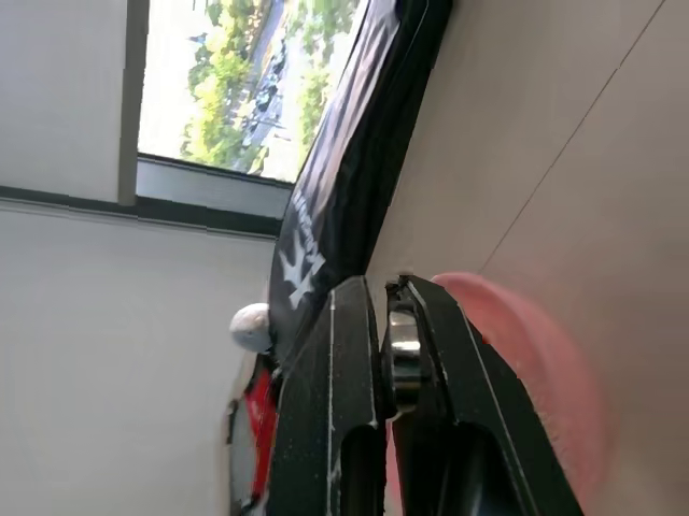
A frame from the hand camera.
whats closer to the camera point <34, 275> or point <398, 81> point <398, 81>
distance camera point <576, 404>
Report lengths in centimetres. 15.8
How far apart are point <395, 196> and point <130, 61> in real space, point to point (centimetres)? 63.9
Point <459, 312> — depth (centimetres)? 7.7
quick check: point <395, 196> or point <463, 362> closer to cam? point <463, 362>
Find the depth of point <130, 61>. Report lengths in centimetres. 73.7
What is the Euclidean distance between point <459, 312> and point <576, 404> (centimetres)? 11.5
